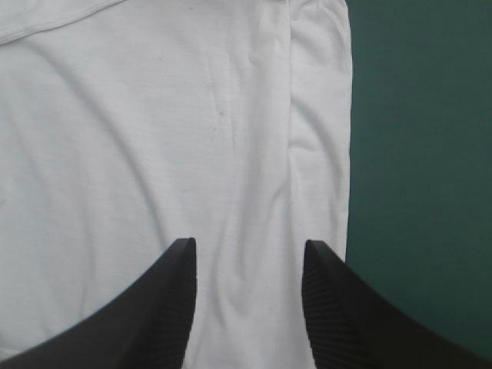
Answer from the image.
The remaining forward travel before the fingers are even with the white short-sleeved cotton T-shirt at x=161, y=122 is 21.3 centimeters.
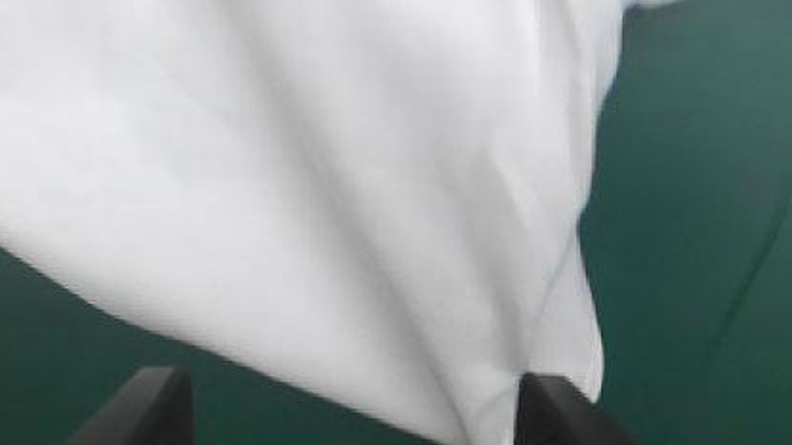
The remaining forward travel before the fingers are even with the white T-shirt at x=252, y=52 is 9.7 centimeters.
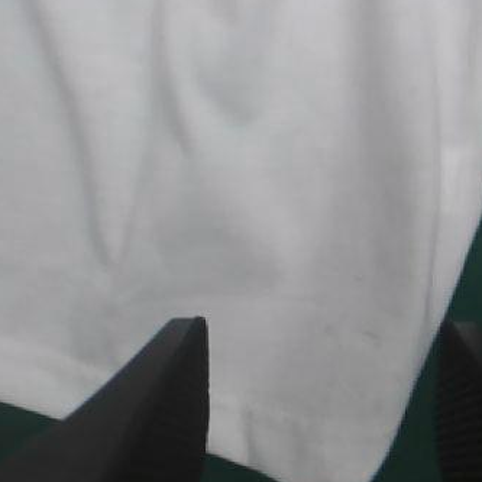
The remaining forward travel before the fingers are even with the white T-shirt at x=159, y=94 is 10.8 centimeters.
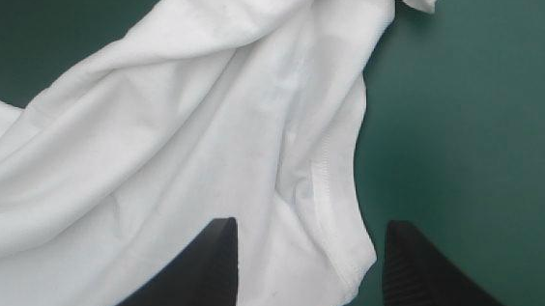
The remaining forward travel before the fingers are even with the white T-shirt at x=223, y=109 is 17.2 centimeters.
